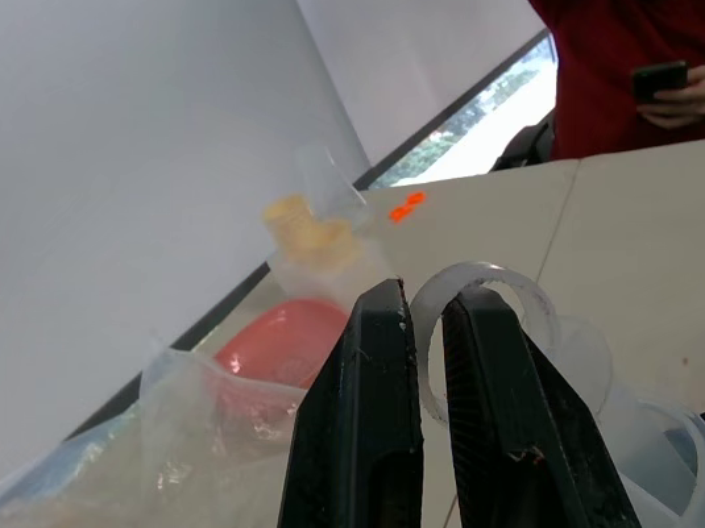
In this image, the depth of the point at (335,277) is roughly 20.6 in.
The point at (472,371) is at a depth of 2.7 in.
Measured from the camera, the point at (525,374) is 2.6 in away.
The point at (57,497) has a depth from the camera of 16.5 in.
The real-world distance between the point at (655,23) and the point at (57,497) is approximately 42.9 in.
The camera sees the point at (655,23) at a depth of 34.6 in.
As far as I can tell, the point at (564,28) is 37.7 in from the camera.
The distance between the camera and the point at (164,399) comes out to 17.7 in.
